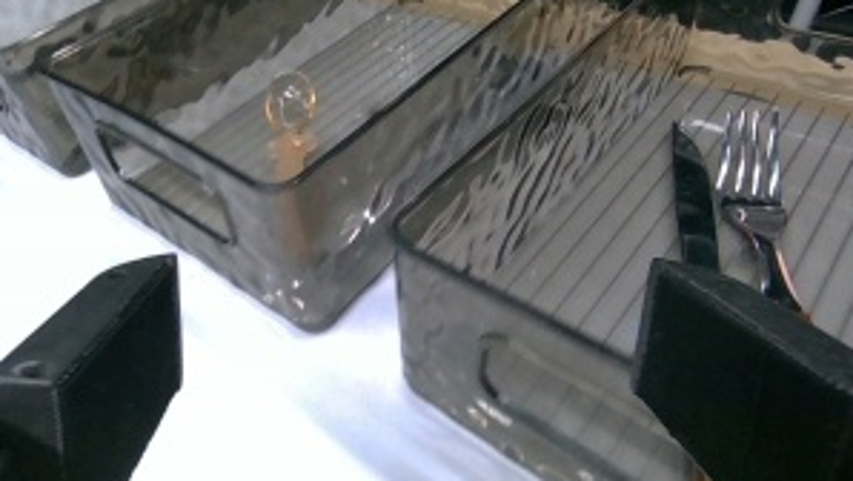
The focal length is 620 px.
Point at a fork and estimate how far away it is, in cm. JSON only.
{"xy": [748, 170], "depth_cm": 27.7}
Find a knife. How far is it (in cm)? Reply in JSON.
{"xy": [694, 187], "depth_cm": 26.7}
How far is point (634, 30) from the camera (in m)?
0.254
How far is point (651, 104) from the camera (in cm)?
31.9
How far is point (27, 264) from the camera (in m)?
0.293
